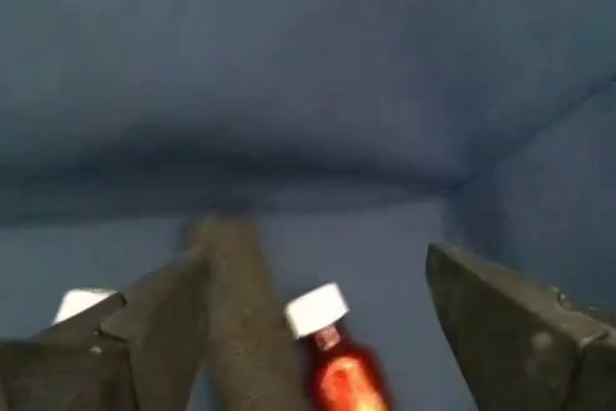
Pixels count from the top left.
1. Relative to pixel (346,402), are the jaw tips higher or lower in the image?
higher
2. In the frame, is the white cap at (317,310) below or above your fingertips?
below
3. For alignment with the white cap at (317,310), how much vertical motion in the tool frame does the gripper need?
down by 9.4 cm
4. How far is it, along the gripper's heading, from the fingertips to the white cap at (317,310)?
9.9 cm
